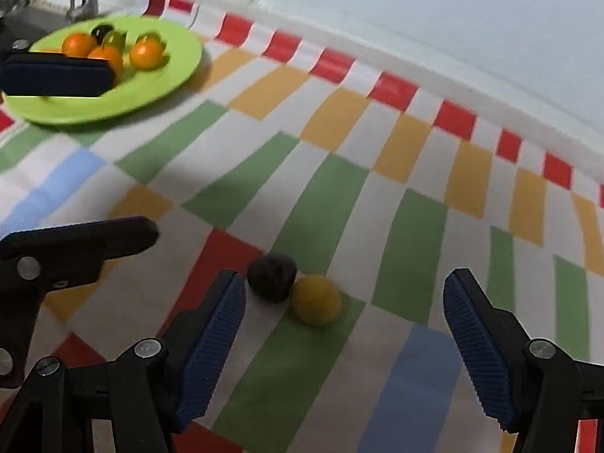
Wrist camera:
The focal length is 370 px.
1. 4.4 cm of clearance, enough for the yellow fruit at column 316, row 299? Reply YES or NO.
YES
